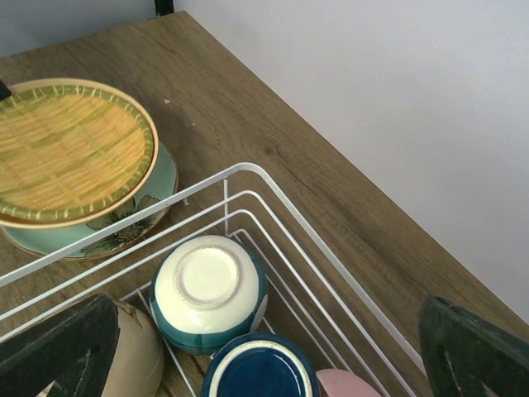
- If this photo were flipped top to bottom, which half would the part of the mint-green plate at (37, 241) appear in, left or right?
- Left
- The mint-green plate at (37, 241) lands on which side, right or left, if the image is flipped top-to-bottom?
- Left
